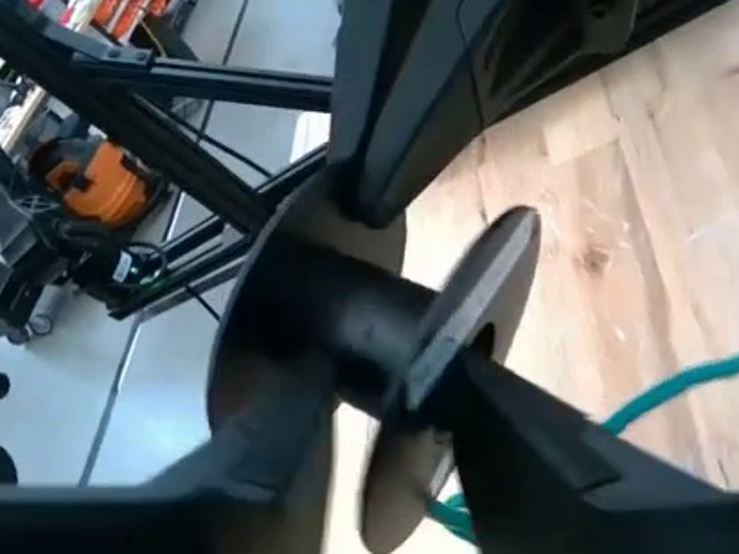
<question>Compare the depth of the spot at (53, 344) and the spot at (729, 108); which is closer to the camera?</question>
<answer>the spot at (729, 108)</answer>
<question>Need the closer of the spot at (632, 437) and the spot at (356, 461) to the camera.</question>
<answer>the spot at (632, 437)</answer>
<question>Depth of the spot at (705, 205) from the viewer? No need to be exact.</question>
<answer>313 mm</answer>
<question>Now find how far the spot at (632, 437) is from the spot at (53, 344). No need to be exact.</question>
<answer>3557 mm</answer>
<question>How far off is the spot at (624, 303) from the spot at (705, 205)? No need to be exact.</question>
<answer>66 mm</answer>
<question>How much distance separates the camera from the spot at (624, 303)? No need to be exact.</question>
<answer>314 mm</answer>
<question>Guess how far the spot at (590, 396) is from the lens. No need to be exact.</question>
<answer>299 mm</answer>
